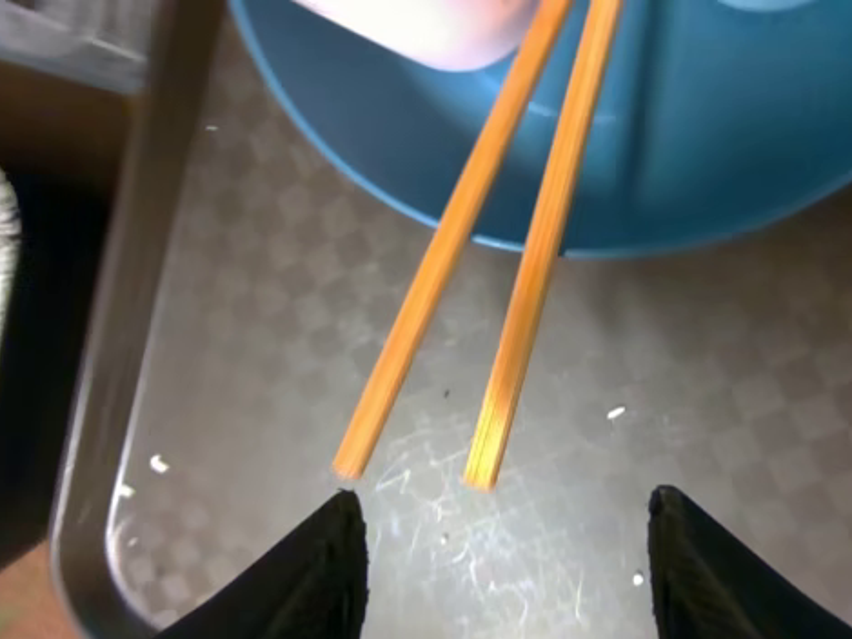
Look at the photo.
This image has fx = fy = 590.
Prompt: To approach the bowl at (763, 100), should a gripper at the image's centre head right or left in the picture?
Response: Right.

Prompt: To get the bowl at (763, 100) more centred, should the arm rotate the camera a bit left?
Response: No.

